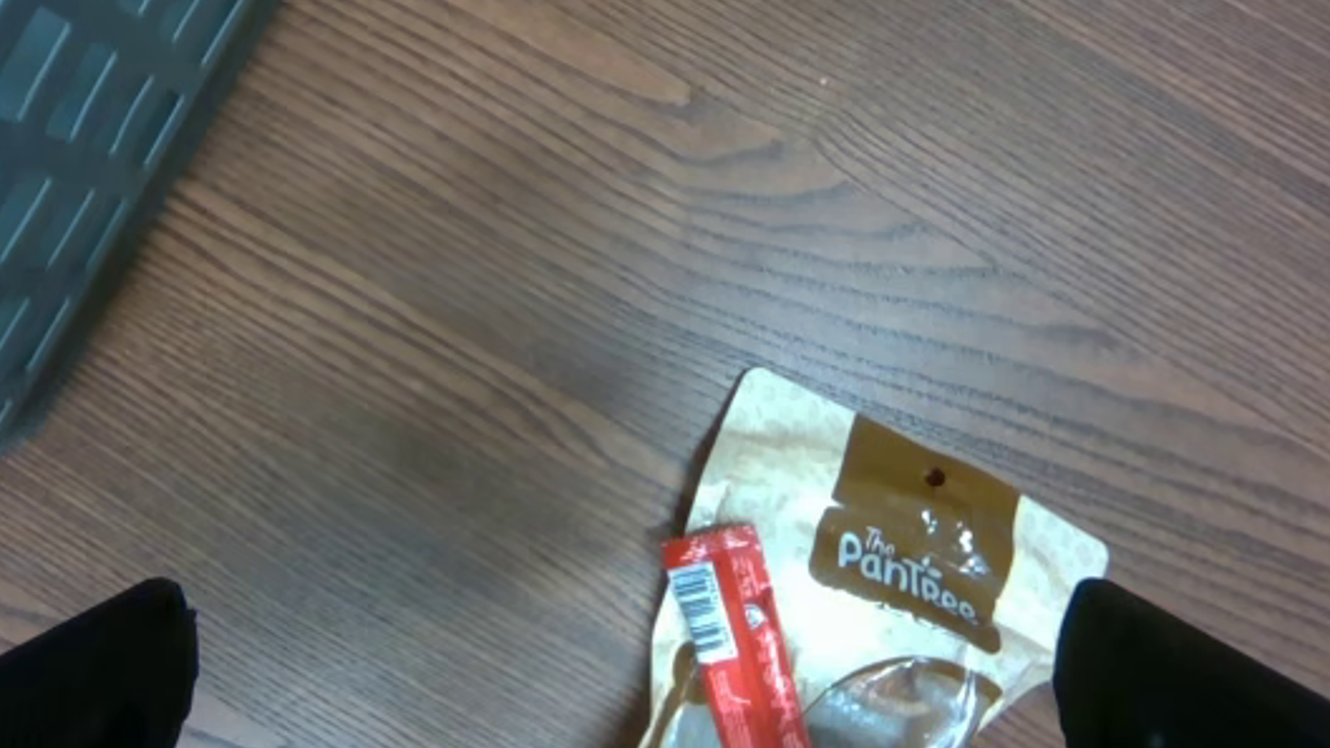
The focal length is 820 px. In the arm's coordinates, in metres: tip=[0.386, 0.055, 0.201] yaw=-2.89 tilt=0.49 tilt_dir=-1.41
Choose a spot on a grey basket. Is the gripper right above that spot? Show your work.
Grey basket: at (36, 11)
Going straight down, the gripper lands at: (584, 446)
Gap right in the picture ≈ -0.119 m
Gap up in the picture ≈ 0.105 m
Picture right, in the arm's axes = (cos(yaw), sin(yaw)) = (cos(-2.89), sin(-2.89)) = (-0.969, -0.249)
Picture up, in the arm's axes = (-sin(yaw), cos(yaw)) = (0.249, -0.969)
Move = gap right × picture right + gap up × picture up = -0.119 × (-0.969, -0.249) + 0.105 × (0.249, -0.969) = (0.141, -0.072) m
Goal = tip + move = (0.386, 0.055) + (0.141, -0.072) = (0.527, -0.017) m
Distance to move = √(0.141² + (-0.072)²) = 0.158 m
Lined up (within 0.02 m)? 0.158 ≥ 0.02, so no
